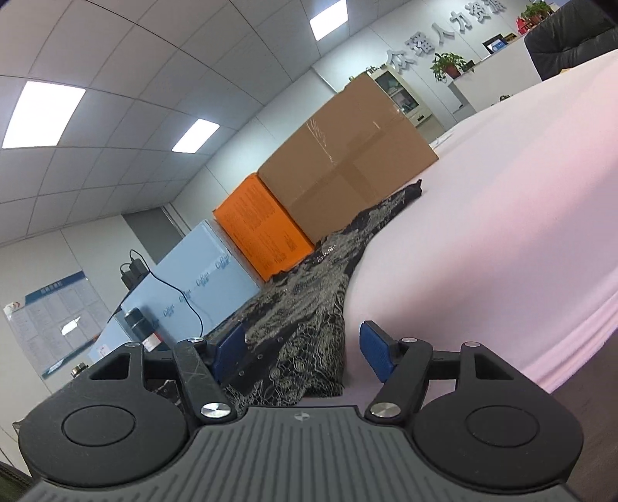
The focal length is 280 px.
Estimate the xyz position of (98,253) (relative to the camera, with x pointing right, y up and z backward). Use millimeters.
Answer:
(-2537, 25, -3016)

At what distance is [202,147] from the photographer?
12.902 ft

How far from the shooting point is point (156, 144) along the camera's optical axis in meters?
2.944

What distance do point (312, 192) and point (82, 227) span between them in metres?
3.597

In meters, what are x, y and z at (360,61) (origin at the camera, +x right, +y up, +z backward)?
(0.935, 2.946, -3.594)

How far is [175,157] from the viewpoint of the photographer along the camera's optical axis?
3.611m

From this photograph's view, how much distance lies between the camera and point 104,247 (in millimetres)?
3158

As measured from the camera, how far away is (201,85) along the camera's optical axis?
8.376ft

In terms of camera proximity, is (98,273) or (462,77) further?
(98,273)

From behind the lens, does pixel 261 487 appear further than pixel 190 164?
No

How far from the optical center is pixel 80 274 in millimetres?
2634

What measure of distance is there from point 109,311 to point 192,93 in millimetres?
2596

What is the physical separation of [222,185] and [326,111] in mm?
4183

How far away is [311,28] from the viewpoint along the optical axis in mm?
2709

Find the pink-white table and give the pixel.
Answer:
(502,232)

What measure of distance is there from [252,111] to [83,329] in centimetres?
375.4

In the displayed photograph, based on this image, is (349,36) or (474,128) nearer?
(474,128)

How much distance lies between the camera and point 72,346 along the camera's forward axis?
82.89 inches
